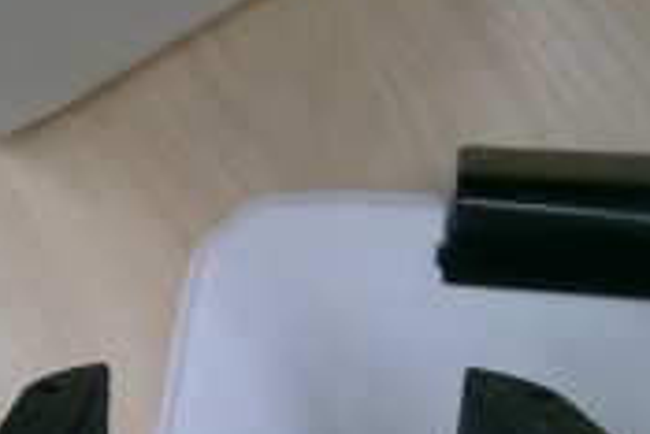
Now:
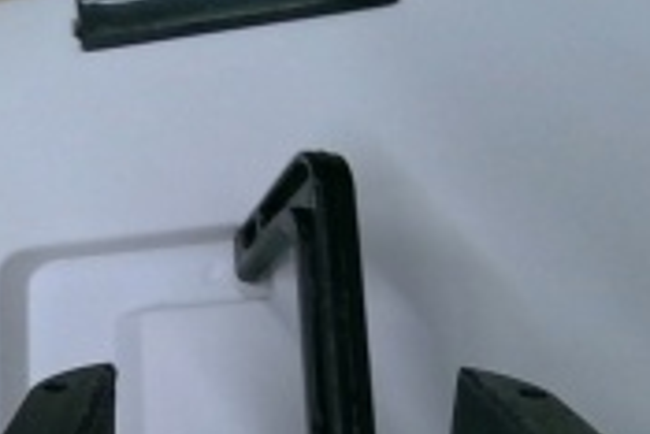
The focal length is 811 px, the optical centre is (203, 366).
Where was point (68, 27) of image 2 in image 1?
[432, 251]
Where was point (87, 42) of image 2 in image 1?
[450, 273]
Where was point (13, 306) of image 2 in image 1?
out of view
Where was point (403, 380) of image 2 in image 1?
out of view
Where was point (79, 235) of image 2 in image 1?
out of view
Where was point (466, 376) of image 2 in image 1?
on the gripper
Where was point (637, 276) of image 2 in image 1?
out of view
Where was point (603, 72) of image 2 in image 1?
out of view
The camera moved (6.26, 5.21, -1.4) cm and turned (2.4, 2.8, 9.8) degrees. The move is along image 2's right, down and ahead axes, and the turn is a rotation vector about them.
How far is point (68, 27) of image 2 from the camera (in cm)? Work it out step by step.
In image 1: (432, 251)
Lens distortion: small
Without the rotation = (432, 251) rotated by (-2.4, -2.8, -9.8) degrees = (369, 253)
Parallax in x = 369 - 68 = 301 px
Pixels from centre = 369 - 203 = 166 px
Depth = (focal length * move right - pixels from centre * move ahead) / parallax = (811 * 6.26 - 166 * (-1.4)) / 301 = (5076.86 - (-232.4)) / 301 = 5309.26 / 301 = 17.6 cm
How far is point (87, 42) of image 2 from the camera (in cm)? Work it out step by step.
In image 1: (450, 273)
Lens distortion: small
Without the rotation = (450, 273) rotated by (-2.4, -2.8, -9.8) degrees = (390, 272)
Parallax in x = 390 - 87 = 303 px
Pixels from centre = 390 - 203 = 187 px
Depth = (focal length * move right - pixels from centre * move ahead) / parallax = (811 * 6.26 - 187 * (-1.4)) / 303 = (5076.86 - (-261.8)) / 303 = 5338.66 / 303 = 17.6 cm
